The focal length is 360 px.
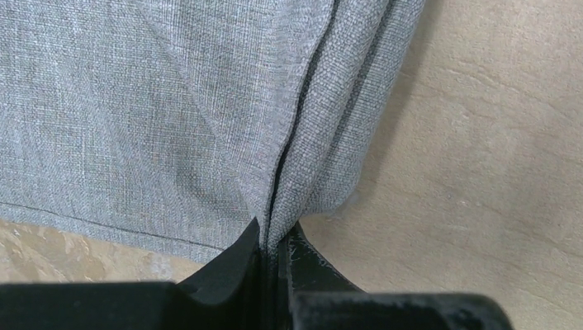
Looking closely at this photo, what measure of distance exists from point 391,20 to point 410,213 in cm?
7.7

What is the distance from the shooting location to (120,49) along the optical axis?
0.14 m

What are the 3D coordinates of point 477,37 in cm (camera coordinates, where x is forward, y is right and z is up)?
(12.3, 6.6, 4.5)

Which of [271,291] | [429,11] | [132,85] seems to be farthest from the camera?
[132,85]

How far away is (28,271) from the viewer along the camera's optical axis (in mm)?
184

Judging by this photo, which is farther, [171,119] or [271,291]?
[171,119]

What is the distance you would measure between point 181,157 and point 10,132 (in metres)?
0.08

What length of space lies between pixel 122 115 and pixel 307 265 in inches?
4.07

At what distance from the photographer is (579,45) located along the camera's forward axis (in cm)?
12.0

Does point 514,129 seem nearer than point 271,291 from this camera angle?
No

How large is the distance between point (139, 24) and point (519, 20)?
0.14m

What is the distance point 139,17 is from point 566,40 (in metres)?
0.15

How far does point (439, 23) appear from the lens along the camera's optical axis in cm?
12.3

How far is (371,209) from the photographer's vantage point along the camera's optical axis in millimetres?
149

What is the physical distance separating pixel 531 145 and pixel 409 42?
0.200 feet

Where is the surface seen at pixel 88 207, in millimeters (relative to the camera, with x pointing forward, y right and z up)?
(165, -94, -20)

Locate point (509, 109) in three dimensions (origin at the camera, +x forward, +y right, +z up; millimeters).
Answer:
(129, 81, 21)

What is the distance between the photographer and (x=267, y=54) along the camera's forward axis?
0.13 metres

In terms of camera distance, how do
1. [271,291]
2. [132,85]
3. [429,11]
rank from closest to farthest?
[271,291] < [429,11] < [132,85]

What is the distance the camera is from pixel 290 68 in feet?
0.39

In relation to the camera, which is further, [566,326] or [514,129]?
[566,326]

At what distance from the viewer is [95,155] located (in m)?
0.15

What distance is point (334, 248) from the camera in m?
0.16
